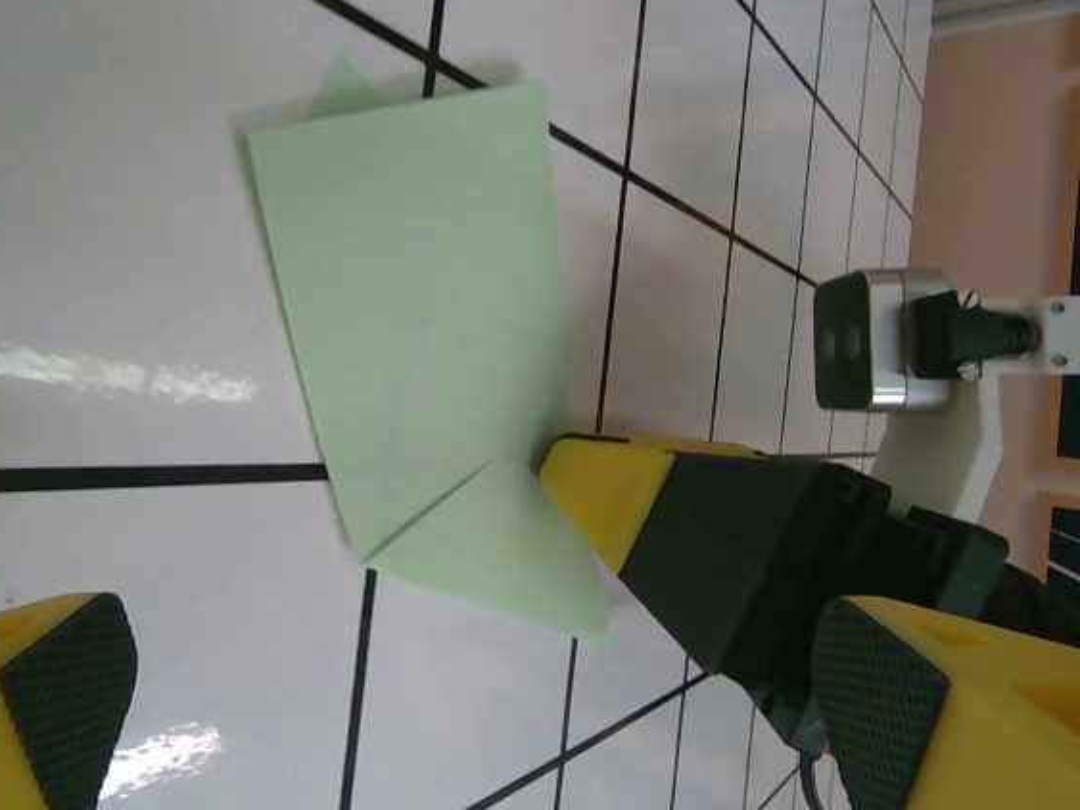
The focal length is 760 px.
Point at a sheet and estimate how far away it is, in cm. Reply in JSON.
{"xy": [419, 292], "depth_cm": 18.7}
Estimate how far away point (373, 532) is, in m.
0.18
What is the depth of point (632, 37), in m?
0.26
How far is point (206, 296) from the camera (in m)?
0.14
